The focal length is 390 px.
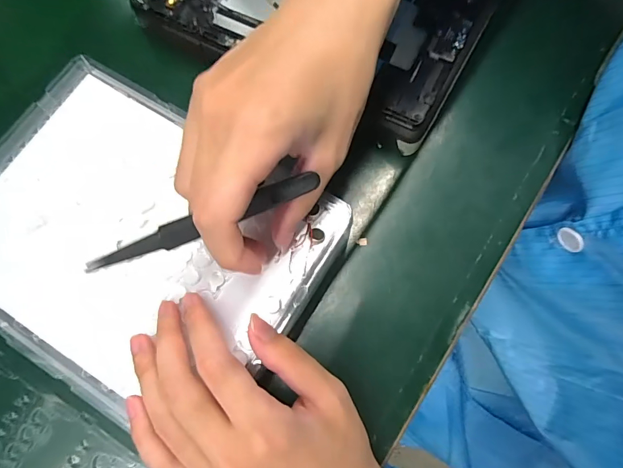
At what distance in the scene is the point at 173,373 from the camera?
18.3 cm

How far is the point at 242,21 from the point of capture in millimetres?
312

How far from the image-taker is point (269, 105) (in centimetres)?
16.6

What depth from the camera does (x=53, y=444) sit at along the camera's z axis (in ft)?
0.77

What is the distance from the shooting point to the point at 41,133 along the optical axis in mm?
258

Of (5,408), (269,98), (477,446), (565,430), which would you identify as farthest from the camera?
(477,446)

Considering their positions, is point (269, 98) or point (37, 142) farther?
point (37, 142)

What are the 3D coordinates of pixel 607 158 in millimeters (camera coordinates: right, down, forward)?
(190, -47, 266)

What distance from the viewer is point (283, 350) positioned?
19.5 cm

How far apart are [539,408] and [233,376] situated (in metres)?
0.24

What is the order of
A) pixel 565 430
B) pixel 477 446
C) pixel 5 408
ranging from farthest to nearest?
pixel 477 446
pixel 565 430
pixel 5 408

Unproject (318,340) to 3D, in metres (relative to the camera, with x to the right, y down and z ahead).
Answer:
(0.004, 0.071, 0.258)

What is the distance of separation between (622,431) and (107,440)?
318 mm

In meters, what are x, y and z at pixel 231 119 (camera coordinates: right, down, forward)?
(-0.034, -0.047, 0.168)

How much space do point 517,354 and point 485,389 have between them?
80mm

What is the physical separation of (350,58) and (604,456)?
273 millimetres

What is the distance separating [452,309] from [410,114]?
136 mm

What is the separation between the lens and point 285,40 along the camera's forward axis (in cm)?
18.6

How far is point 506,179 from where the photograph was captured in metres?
0.29

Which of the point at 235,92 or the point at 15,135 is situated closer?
the point at 235,92

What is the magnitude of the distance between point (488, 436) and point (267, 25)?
0.42m

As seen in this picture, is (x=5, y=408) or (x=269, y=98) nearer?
(x=269, y=98)

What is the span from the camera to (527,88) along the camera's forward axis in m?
0.32
